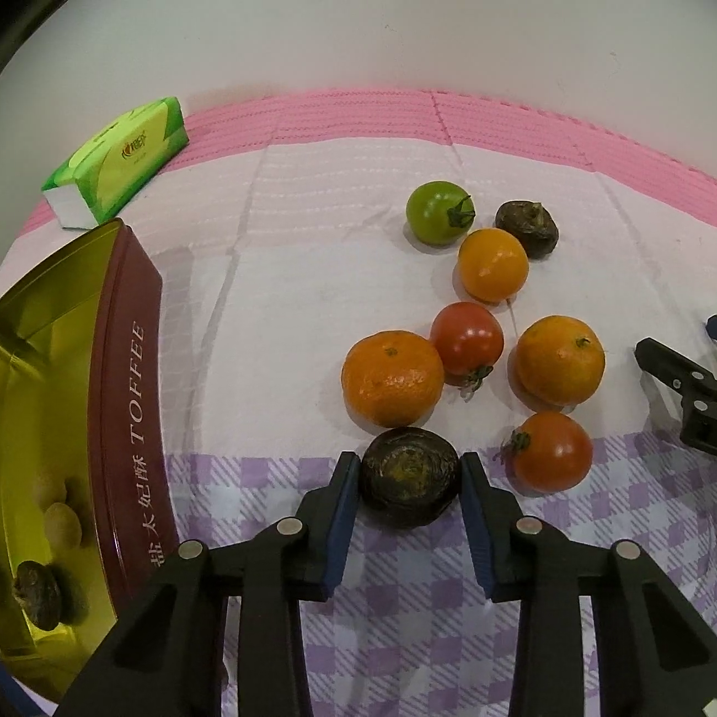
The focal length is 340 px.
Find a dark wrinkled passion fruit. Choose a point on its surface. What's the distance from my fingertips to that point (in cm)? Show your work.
Where the fingertips would meet: at (408, 464), depth ~ 13.1 cm
Dark wrinkled passion fruit: at (409, 483), depth ~ 10.9 cm
Forward = object depth - fingertip depth = 10.9 - 13.1 = -2.2 cm
Right of the fingertips ~ 0.0 cm
Down from the fingertips ~ 0.1 cm
Total distance = sqrt(forward**2 + right**2 + down**2) = sqrt((-2.2)**2 + 0.0**2 + 0.1**2) = 2.2 cm
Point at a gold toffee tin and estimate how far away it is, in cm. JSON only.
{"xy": [135, 386], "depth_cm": 11.3}
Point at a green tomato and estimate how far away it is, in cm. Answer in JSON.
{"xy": [438, 212], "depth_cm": 15.9}
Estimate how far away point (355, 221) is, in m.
0.19
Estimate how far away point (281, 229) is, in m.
0.18
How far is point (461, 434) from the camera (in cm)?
14.0
